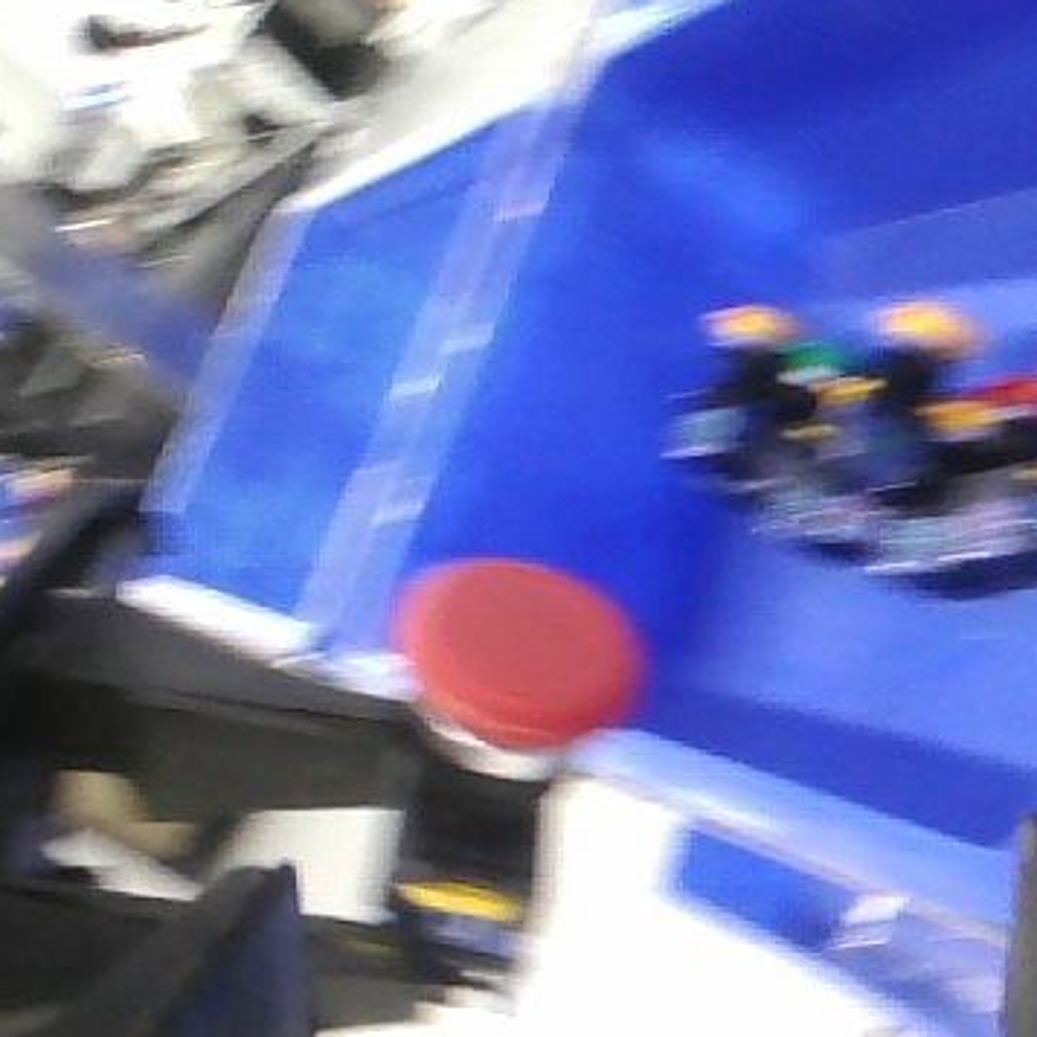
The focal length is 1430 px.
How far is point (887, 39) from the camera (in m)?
0.566
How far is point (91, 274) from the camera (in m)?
1.048
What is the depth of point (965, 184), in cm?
64.6
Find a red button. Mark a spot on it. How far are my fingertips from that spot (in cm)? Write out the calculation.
Where the fingertips would meet: pixel (664, 954), depth ≈ 11.7 cm
Red button: pixel (524, 652), depth ≈ 21.5 cm
Forward = object depth - fingertip depth = 21.5 - 11.7 = 9.8 cm
Right of the fingertips ≈ -1.9 cm
Down from the fingertips ≈ -1.8 cm
Straight-line distance = √(forward² + right² + down²) = √(9.8² + (-1.9)² + (-1.8)²) = 10.1 cm
